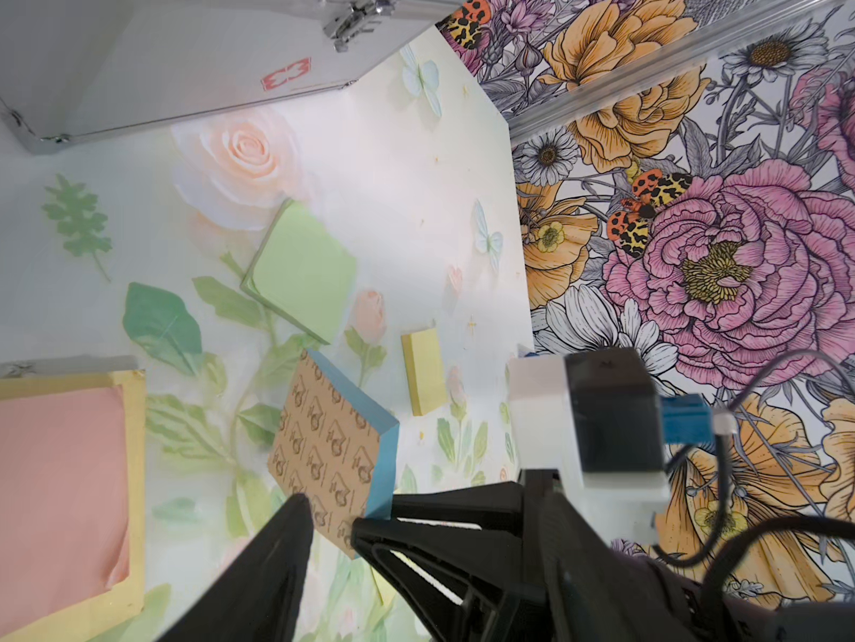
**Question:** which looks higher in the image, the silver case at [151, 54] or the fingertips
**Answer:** the silver case at [151, 54]

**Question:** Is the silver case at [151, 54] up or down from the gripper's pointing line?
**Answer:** up

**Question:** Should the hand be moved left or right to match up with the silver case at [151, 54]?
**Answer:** left

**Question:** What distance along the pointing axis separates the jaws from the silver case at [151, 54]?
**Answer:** ~10.0 cm

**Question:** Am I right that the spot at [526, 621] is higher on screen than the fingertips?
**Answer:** no

